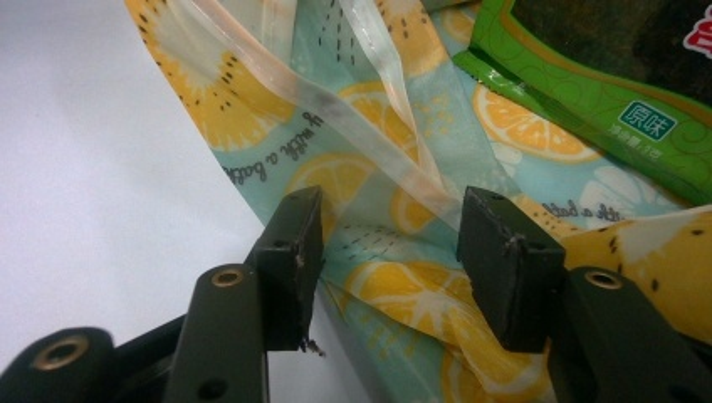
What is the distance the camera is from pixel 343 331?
9.2 cm

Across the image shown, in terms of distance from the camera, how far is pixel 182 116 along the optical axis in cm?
14.4

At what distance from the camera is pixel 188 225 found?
120 millimetres

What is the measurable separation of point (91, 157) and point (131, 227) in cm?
3.8

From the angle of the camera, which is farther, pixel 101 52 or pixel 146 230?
pixel 101 52

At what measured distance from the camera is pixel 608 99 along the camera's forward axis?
0.116 m

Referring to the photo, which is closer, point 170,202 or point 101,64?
point 170,202

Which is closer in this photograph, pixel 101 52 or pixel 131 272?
pixel 131 272

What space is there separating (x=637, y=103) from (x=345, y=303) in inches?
4.16

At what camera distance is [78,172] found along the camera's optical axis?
13.1cm

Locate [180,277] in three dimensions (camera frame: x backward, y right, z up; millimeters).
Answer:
(-111, -53, -23)

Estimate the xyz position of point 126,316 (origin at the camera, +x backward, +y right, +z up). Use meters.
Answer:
(-0.105, -0.066, -0.034)

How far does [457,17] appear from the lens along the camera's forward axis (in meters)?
0.171

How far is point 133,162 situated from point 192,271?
0.171ft

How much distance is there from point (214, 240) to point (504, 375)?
0.091 m

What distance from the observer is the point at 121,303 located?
107mm

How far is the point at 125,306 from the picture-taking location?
0.350 feet
